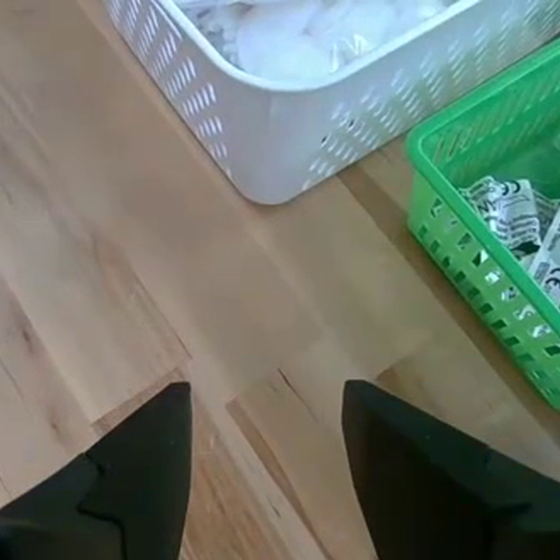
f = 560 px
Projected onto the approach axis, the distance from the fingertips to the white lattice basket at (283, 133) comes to 7 centimetres.
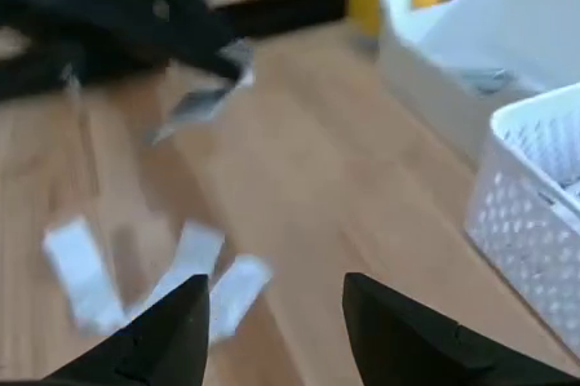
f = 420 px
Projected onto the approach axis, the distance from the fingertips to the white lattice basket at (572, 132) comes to 17 centimetres.
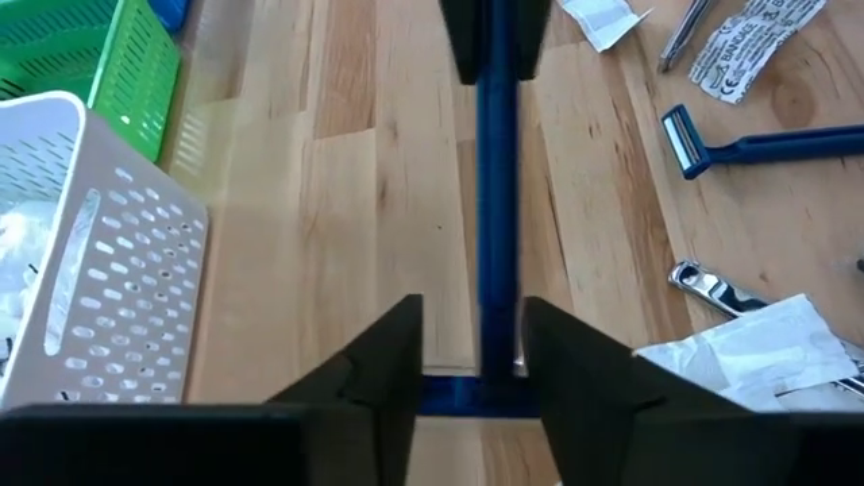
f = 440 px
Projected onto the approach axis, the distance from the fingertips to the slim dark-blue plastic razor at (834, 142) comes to 8 centimetres.
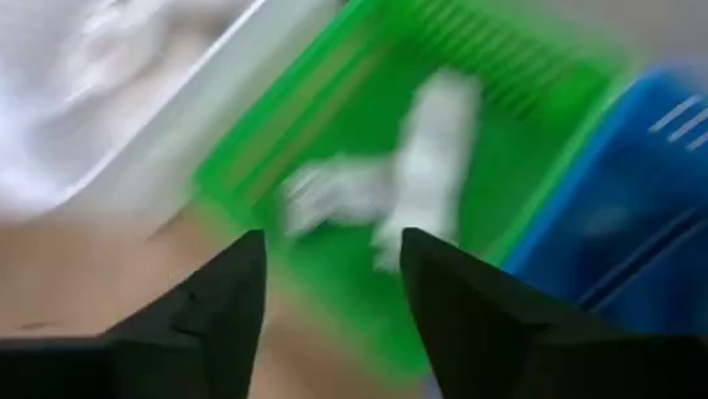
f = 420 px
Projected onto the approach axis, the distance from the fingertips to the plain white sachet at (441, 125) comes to 9 centimetres.
